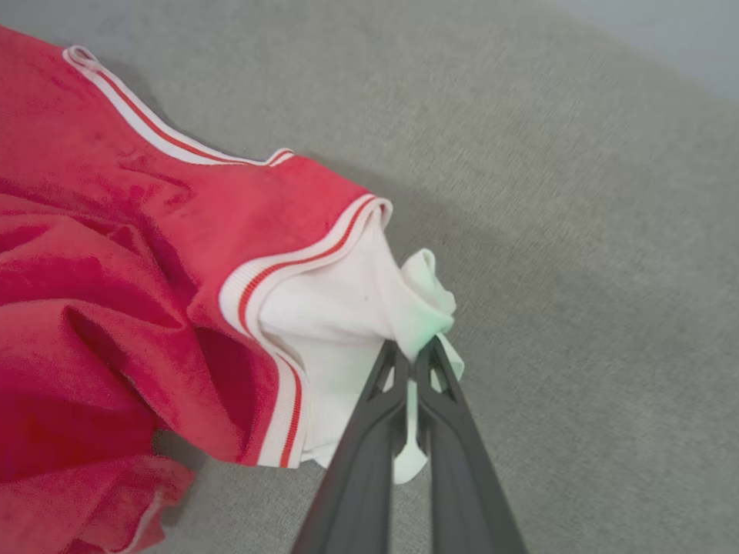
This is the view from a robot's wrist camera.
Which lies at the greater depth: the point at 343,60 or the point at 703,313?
the point at 343,60

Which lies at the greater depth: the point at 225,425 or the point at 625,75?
the point at 625,75

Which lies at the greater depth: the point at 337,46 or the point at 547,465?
the point at 337,46

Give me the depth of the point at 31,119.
241 millimeters

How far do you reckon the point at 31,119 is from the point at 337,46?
186 millimeters

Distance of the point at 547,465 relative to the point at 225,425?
152 millimeters

